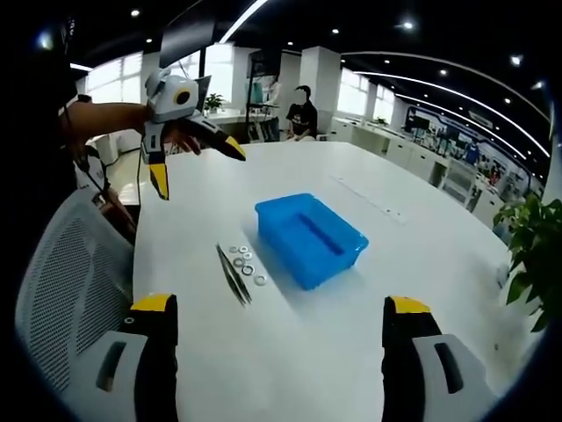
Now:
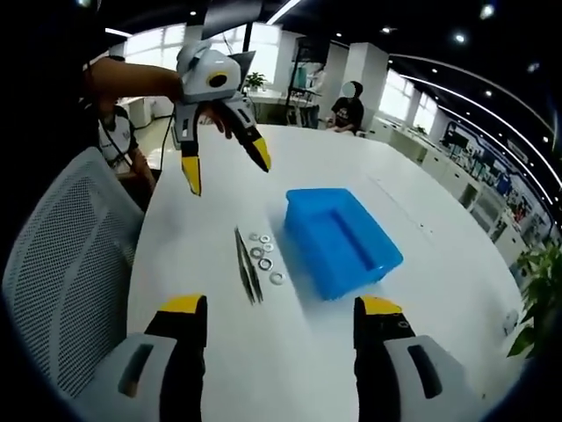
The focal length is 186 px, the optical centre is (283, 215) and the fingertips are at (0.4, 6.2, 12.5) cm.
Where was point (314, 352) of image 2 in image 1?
[305, 338]
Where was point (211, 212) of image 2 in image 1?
[190, 234]
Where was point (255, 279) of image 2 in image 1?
[242, 284]
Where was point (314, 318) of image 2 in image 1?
[299, 309]
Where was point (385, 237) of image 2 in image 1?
[350, 228]
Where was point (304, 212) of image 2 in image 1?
[274, 220]
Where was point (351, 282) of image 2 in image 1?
[326, 272]
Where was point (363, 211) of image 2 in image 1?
[327, 210]
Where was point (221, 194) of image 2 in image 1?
[197, 216]
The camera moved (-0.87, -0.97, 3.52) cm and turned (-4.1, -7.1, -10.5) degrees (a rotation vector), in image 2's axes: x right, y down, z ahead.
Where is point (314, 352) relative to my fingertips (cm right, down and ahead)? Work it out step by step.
In image 1: (305, 338)
Lens distortion: too large to triangulate
Estimated depth ≈ 15.9 cm
Right of the camera ≈ 3.4 cm
Down from the camera ≈ 14.8 cm
From the fingertips = (right, down, depth) - fingertips = (3.4, 14.8, 15.9) - (0.4, 6.2, 12.5) = (3.0, 8.6, 3.4) cm
Between the fingers? no
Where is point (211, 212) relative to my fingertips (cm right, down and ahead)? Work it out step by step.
In image 1: (190, 234)
Lens distortion: small
Without the rotation = (190, 234) rotated by (4.1, 7.1, 10.5) degrees = (217, 206)
Shift in x = 217 - 211 = 6 px, too small to triangulate
Estimated depth ≈ 29.5 cm
Right of the camera ≈ -12.1 cm
Down from the camera ≈ -0.5 cm
From the fingertips = (right, down, depth) - fingertips = (-12.1, -0.5, 29.5) - (0.4, 6.2, 12.5) = (-12.5, -6.7, 17.0) cm
Between the fingers? no
